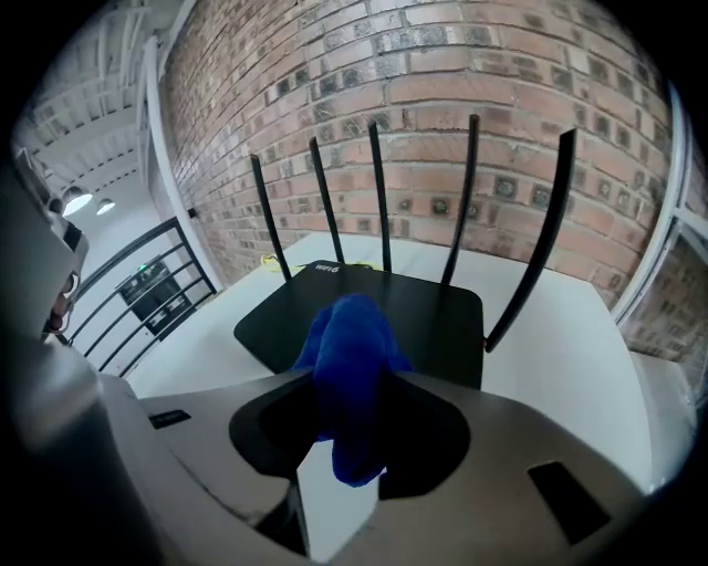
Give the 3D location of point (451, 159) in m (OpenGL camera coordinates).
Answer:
(0.190, 0.238, -0.254)

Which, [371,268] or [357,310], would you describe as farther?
[371,268]

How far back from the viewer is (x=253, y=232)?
73.7cm

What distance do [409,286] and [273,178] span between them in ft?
1.89

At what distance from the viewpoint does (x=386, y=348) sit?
9.9 cm

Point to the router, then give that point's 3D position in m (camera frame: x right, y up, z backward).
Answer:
(443,316), at (0.090, -0.035, -0.156)

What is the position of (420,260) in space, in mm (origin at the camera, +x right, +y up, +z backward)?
(136, 45, -325)

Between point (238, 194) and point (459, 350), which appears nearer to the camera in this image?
point (459, 350)

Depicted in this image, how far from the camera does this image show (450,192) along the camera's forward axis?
292 millimetres

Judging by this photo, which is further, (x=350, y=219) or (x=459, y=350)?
(x=350, y=219)

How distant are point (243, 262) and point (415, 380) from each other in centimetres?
122.9

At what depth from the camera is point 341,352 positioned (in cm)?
8.3

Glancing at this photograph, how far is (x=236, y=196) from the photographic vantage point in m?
0.65

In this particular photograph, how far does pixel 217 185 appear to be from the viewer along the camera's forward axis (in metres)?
0.67

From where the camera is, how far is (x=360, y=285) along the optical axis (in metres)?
0.21

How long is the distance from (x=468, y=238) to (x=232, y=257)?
4.505 feet

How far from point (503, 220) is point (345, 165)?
0.38m

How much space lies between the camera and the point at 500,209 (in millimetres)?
256

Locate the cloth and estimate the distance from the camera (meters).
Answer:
(347, 332), 0.093 meters
